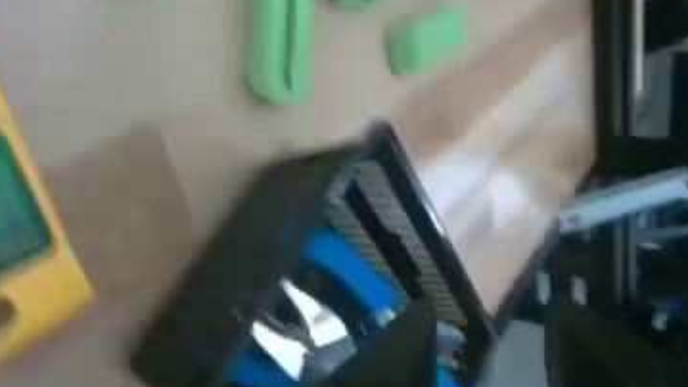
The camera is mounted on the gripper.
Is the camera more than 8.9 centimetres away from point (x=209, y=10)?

Yes.

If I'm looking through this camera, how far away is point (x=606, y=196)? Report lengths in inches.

Approx. 21.4 inches.

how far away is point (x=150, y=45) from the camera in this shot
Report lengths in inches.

Approx. 8.1 inches.

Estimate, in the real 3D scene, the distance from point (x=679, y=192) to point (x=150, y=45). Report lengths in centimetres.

Approx. 50.1 centimetres.

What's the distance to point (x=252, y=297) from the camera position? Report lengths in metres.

Approx. 0.188 metres.

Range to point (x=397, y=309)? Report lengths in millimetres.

Approx. 259 millimetres.

